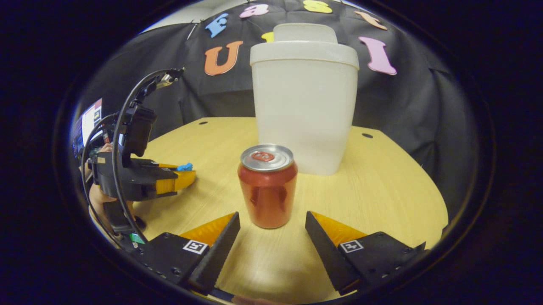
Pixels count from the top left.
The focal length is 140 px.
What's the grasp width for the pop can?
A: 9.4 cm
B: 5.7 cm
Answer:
B: 5.7 cm
